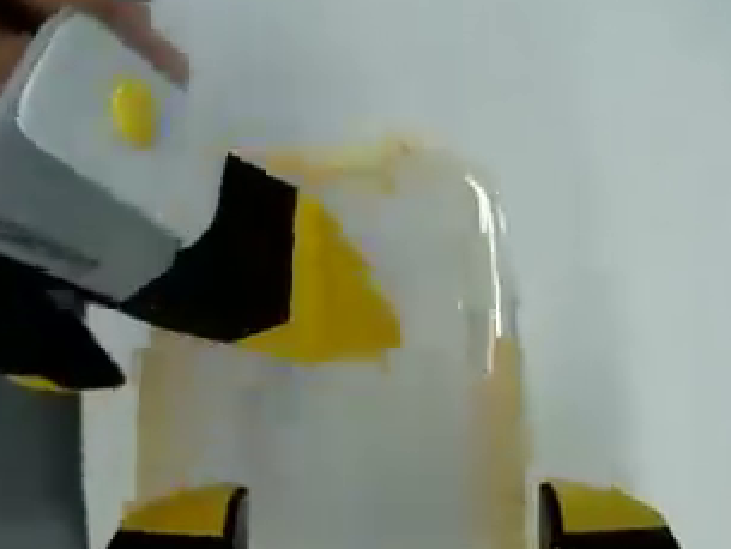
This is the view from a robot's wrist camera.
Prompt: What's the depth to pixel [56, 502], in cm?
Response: Depth: 23.5cm.

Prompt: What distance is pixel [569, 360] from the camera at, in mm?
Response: That's 189mm.

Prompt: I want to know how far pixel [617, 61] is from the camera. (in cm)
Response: The camera is 21.3cm from pixel [617, 61].

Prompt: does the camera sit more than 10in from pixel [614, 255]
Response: no

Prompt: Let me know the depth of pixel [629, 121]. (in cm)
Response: Around 20.5cm.

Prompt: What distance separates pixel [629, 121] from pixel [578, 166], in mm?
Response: Roughly 36mm.

